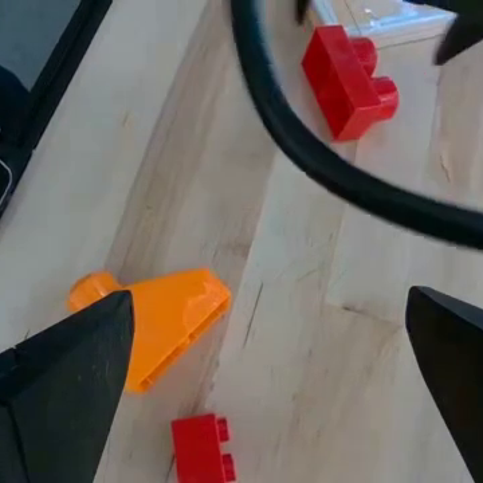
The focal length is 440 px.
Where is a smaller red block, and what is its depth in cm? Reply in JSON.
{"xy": [201, 450], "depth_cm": 18.2}
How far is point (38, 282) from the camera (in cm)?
23.6
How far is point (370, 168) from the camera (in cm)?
26.7
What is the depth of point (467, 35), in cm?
22.1
